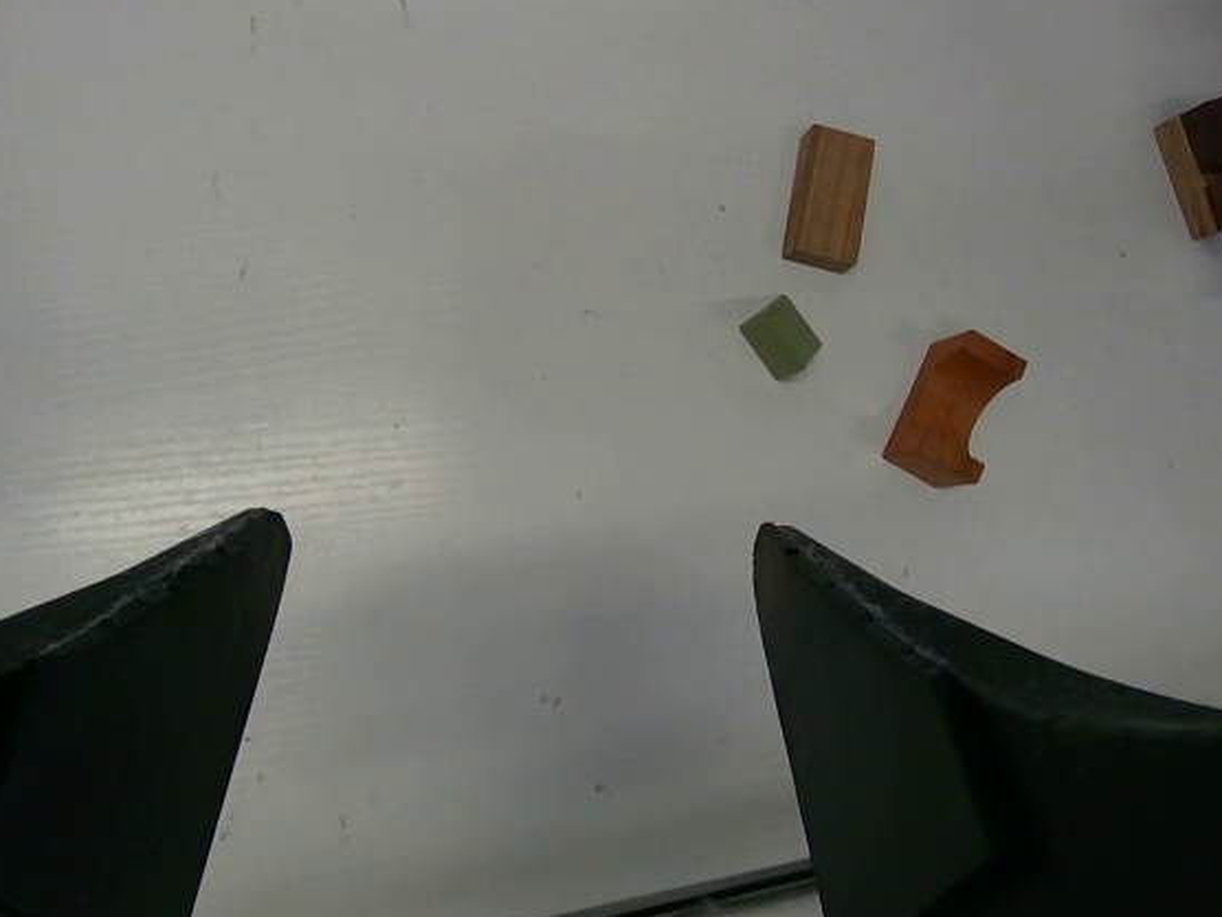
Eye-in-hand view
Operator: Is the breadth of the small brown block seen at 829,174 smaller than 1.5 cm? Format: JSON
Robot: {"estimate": false}
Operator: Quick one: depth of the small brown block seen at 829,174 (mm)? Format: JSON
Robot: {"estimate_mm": 377}
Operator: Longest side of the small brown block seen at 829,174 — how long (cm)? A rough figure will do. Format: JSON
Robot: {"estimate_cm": 6}
